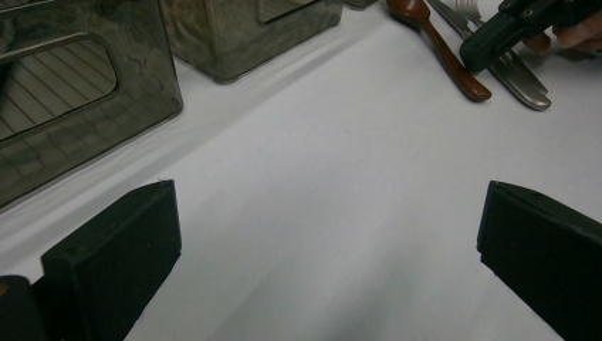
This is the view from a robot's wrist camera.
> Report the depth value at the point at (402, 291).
approx. 13.5 centimetres
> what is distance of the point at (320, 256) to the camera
approx. 14.3 centimetres
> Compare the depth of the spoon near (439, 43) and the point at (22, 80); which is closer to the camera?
the point at (22, 80)
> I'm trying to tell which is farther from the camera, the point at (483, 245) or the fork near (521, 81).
the fork near (521, 81)
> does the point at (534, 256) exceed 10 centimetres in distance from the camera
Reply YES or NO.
NO
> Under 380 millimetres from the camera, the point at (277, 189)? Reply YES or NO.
YES
